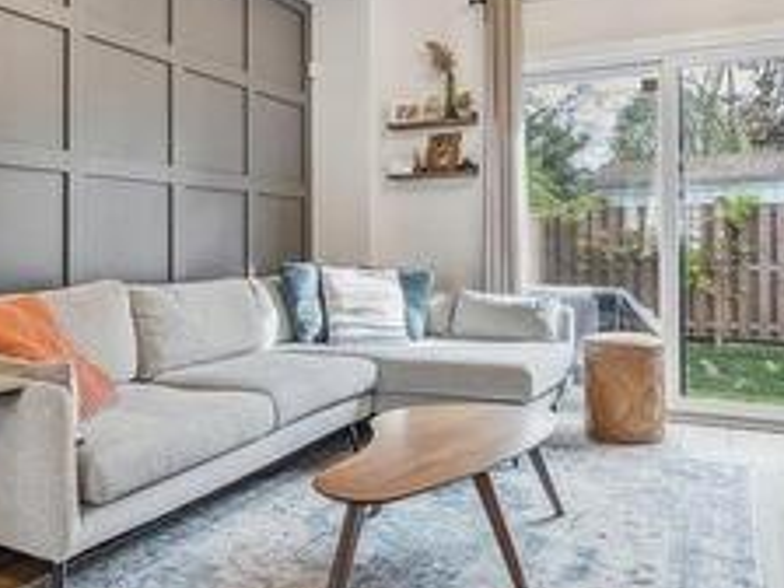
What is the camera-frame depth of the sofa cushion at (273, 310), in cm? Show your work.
Opposite edges: (263, 275), (281, 344)
Actual span parallel to the image plane ≈ 35.9 cm
Span in the image = √((281 − 263)² + (344 − 275)²) = 71 px
Focal length ≈ 760 px
Depth = focal length × actual span / span in the image = 760 × 35.9 / 71 = 384.3 cm
